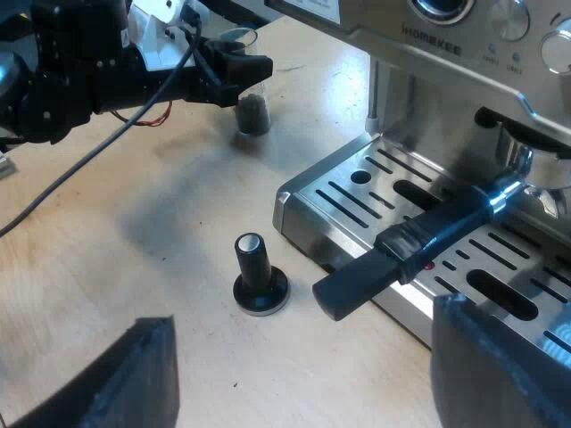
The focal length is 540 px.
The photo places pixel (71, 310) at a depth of 0.508 meters.
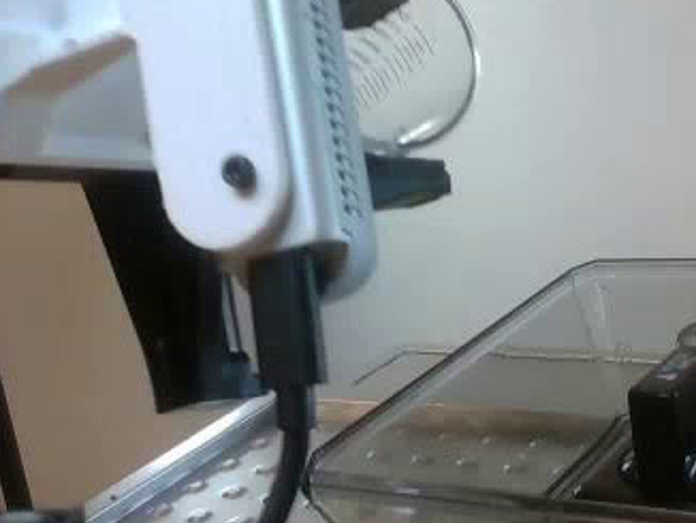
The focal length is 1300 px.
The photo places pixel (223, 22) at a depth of 0.220 meters.
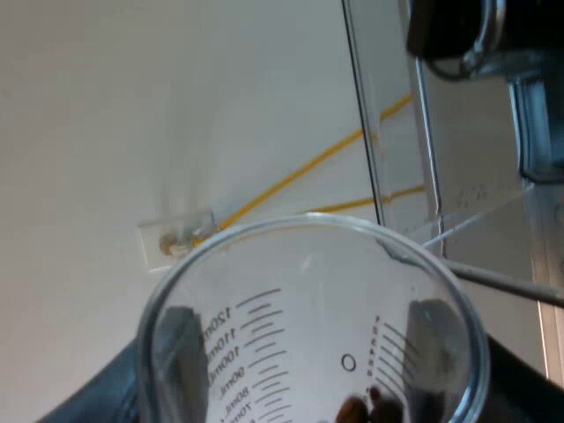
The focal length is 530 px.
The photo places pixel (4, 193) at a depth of 0.804 meters.
